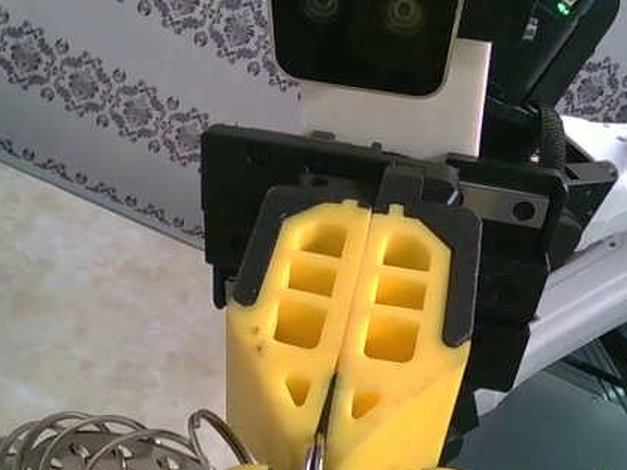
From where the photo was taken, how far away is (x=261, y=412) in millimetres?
112

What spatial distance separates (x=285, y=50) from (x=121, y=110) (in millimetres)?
558

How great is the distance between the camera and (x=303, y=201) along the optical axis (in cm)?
14.2

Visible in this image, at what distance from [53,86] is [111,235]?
0.604 feet

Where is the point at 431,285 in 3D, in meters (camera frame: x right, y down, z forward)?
(0.025, 0.011, 0.124)

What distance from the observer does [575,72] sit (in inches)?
9.34

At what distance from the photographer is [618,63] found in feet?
2.06

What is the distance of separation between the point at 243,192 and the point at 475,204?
0.07 meters

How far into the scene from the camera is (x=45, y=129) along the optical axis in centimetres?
67.0

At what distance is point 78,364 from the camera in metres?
0.45

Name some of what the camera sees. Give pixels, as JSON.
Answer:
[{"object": "coils", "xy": [68, 463]}]

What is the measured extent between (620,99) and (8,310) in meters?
0.64

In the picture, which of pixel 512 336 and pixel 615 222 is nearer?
pixel 512 336

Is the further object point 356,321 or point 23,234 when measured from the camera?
point 23,234

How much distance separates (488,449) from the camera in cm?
61.4

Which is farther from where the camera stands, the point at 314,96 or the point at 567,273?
the point at 567,273

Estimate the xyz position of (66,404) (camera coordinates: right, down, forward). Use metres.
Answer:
(-0.175, 0.121, 0.417)

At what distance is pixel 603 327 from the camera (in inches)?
15.94
